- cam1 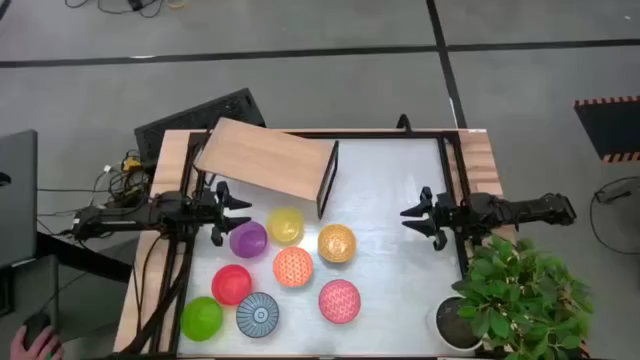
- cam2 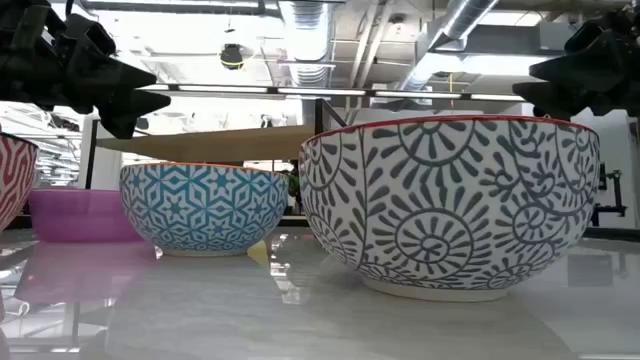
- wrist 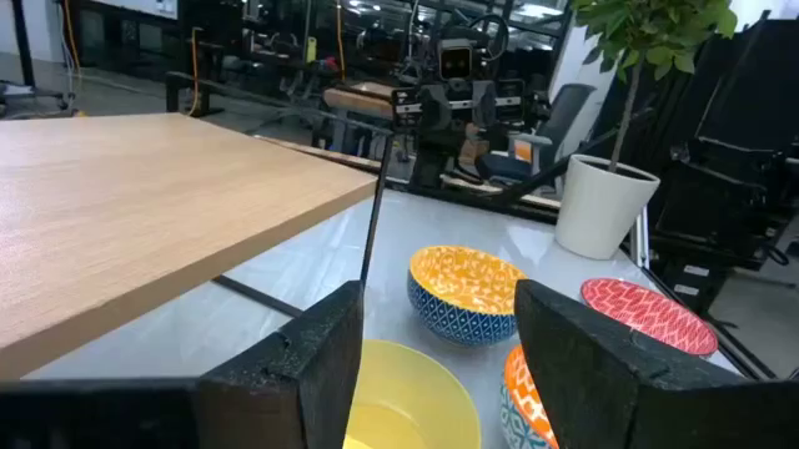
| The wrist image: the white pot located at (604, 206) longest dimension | 16.7 cm |
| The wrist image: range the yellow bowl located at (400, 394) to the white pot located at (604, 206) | 48.9 cm |
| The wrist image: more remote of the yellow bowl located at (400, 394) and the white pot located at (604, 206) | the white pot |
